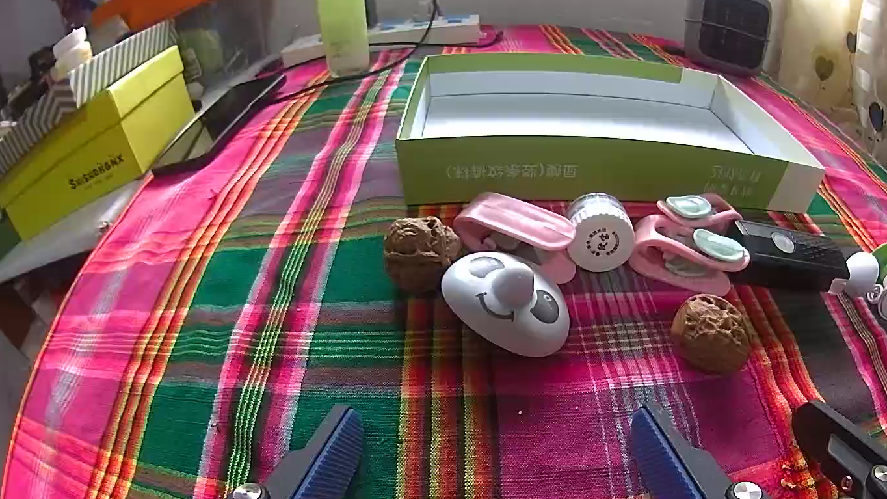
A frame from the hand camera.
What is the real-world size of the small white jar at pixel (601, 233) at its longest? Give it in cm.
3.1 centimeters
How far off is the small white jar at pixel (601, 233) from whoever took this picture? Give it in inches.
5.7 inches
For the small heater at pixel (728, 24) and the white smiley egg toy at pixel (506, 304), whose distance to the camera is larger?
the small heater
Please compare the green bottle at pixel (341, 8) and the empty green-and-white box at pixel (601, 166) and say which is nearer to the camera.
the empty green-and-white box
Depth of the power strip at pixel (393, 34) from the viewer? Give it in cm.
38.6 centimeters
